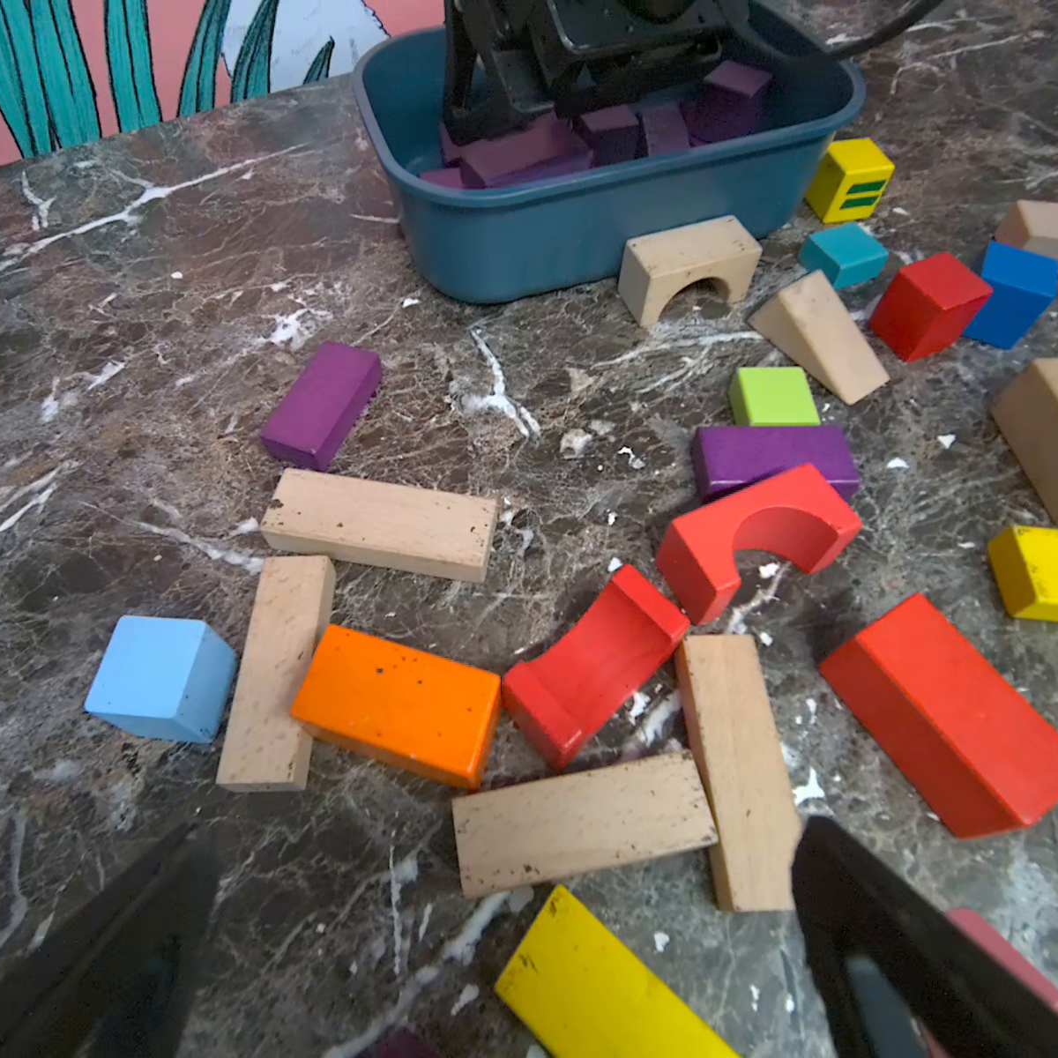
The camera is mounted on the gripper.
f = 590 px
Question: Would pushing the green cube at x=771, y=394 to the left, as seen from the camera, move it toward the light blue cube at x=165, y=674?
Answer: Yes.

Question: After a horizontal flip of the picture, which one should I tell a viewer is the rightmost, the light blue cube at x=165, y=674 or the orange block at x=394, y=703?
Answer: The light blue cube.

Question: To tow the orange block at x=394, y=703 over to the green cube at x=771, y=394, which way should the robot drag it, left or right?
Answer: Right.

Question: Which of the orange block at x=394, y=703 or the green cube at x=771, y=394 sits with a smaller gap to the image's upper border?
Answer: The green cube.

